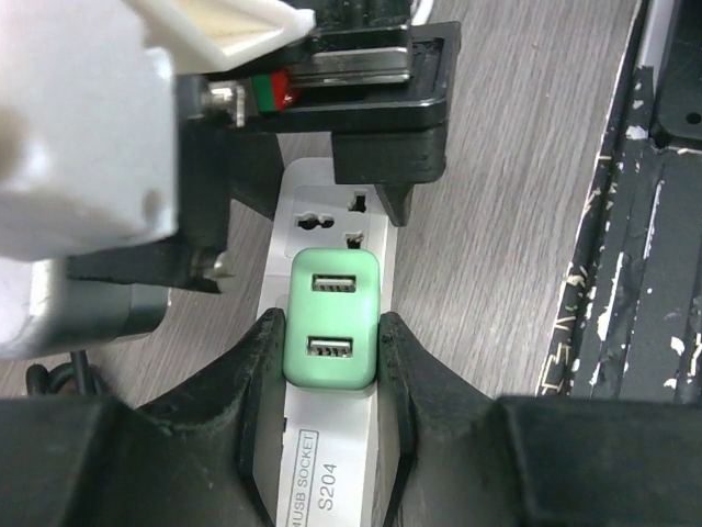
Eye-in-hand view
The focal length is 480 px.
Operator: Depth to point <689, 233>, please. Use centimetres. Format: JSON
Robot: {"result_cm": 21.4}
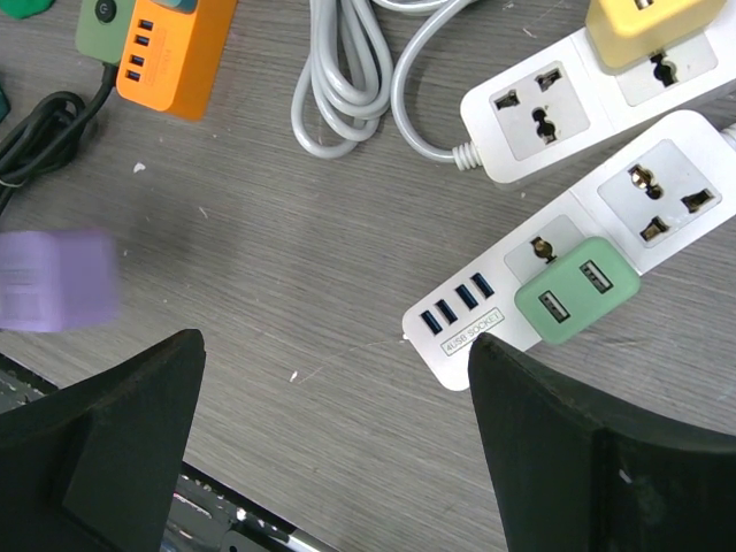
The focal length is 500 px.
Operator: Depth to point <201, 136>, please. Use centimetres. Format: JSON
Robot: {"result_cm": 32.5}
